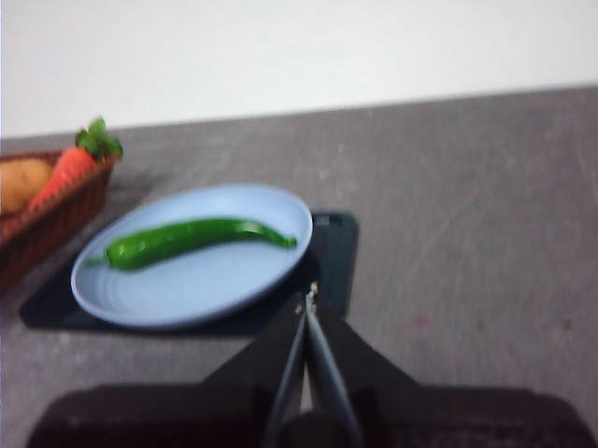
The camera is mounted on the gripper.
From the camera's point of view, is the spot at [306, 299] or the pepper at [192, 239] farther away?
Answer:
the pepper at [192, 239]
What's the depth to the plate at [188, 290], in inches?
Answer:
13.5 in
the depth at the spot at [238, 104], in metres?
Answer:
0.748 m
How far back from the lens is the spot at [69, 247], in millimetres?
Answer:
441 mm
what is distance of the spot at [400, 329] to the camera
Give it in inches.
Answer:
11.2 in
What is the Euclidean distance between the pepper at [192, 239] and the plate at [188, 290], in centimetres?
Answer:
5.3 cm
